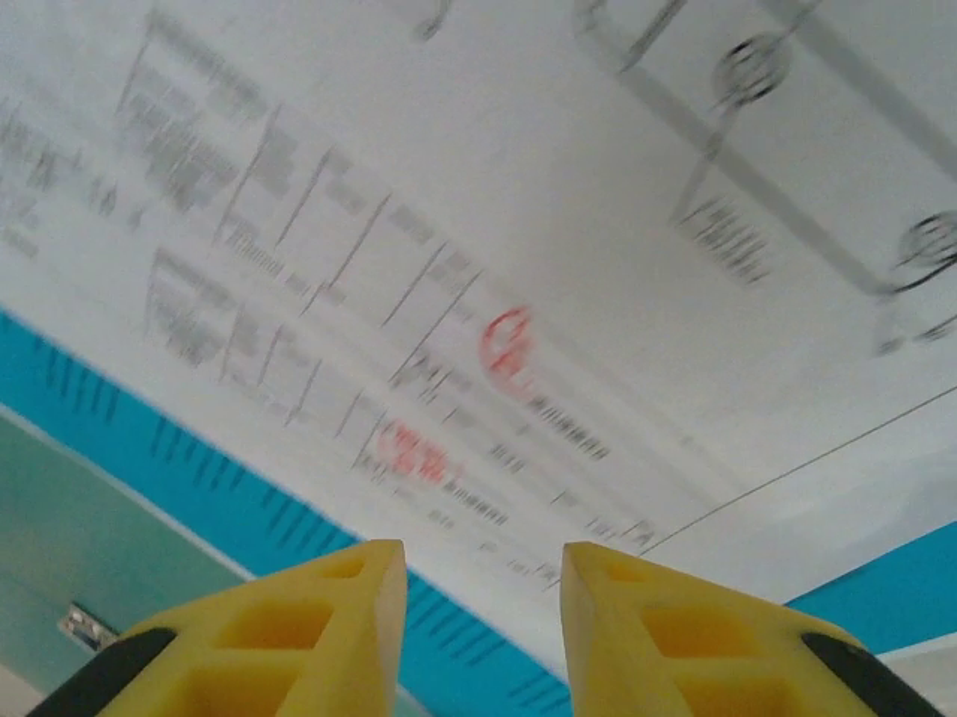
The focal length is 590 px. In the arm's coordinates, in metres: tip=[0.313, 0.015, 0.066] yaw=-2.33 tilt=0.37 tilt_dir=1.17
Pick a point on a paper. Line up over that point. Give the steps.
Paper: at (540, 277)
Going straight down, the gripper lands at: (559, 390)
Error right in the picture ≈ -0.006 m
Error up in the picture ≈ 0.027 m
Picture right, in the arm's axes = (cos(yaw), sin(yaw)) = (cos(-2.33), sin(-2.33)) = (-0.688, -0.725)
Picture up, in the arm's axes = (-sin(yaw), cos(yaw)) = (0.725, -0.688)
Move = error right · picture right + error up · picture up = -0.006 · (-0.688, -0.725) + 0.027 · (0.725, -0.688) = (0.024, -0.014) m
Target = tip + move = (0.313, 0.015) + (0.024, -0.014) = (0.337, 0.001) m
Distance to move = √(0.024² + (-0.014)²) = 0.028 m
Lined up already (within 0.02 m)? 0.028 ≥ 0.02, so no
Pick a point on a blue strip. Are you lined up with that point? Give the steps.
Blue strip: at (464, 671)
Going straight down, the gripper lands at: (559, 390)
Error right in the picture ≈ -0.026 m
Error up in the picture ≈ -0.140 m
Picture right, in the arm's axes = (cos(yaw), sin(yaw)) = (cos(-2.33), sin(-2.33)) = (-0.688, -0.725)
Picture up, in the arm's axes = (-sin(yaw), cos(yaw)) = (0.725, -0.688)
Move = error right · picture right + error up · picture up = -0.026 · (-0.688, -0.725) + (-0.140) · (0.725, -0.688) = (-0.084, 0.115) m
Target = tip + move = (0.313, 0.015) + (-0.084, 0.115) = (0.229, 0.130) m
Distance to move = √((-0.084)² + 0.115²) = 0.142 m
Lined up (within 0.02 m)? 0.142 ≥ 0.02, so no
